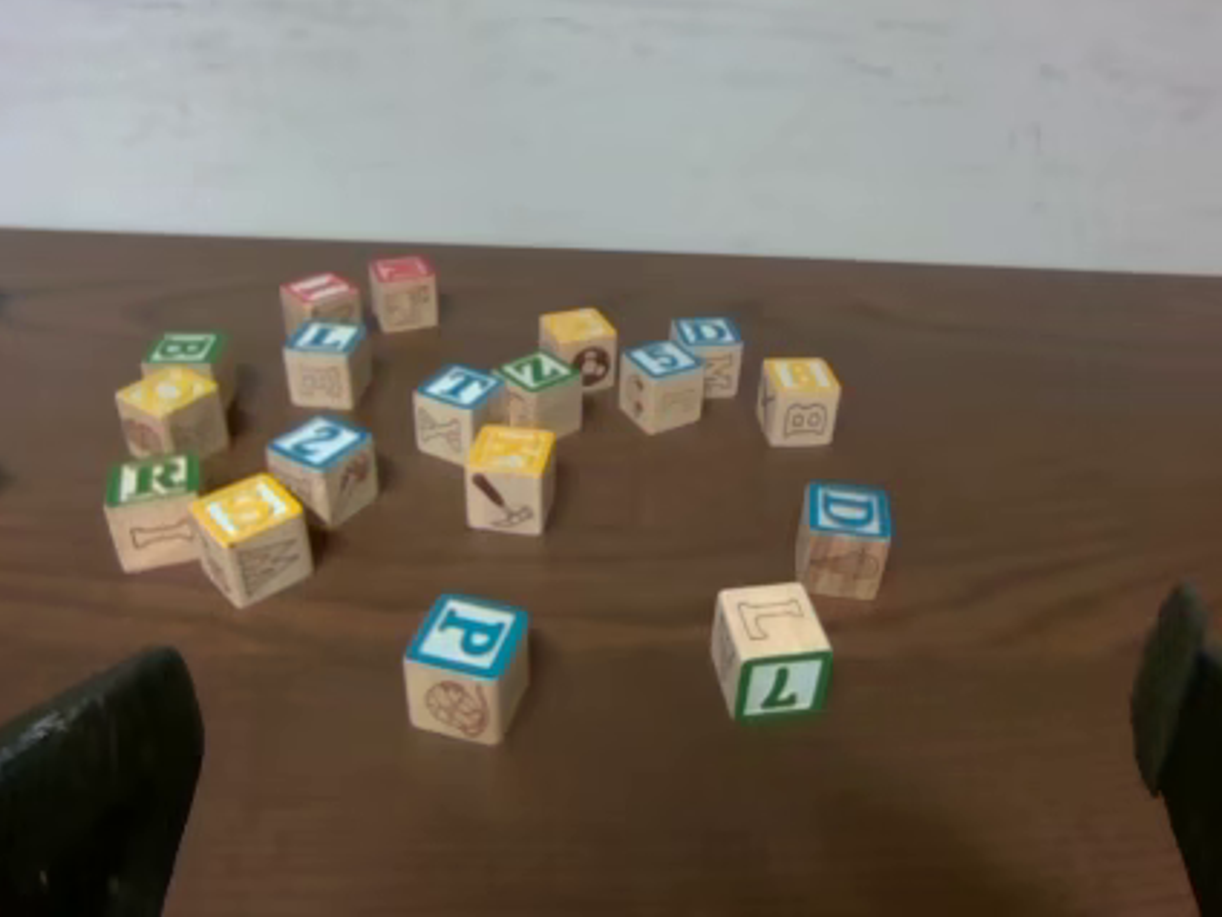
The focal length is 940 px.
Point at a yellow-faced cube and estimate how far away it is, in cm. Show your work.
Location: (252, 517)
Endpoints: (230, 485), (276, 591)
Size in pixels = sqrt((276 - 230)^2 + (591 - 485)^2) = 116 px
Physical size ≈ 4.1 cm
Depth = focal length * physical size / size in pixels = 940 * 4.1 / 116 = 33.2 cm
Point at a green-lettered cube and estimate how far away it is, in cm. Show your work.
Location: (770, 647)
Endpoints: (765, 585), (778, 717)
Size in pixels = sqrt((778 - 765)^2 + (717 - 585)^2) = 133 px
Physical size ≈ 4.2 cm
Depth = focal length * physical size / size in pixels = 940 * 4.2 / 133 = 29.7 cm
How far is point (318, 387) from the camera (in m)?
0.430
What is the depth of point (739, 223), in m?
0.625
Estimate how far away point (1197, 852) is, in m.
0.087
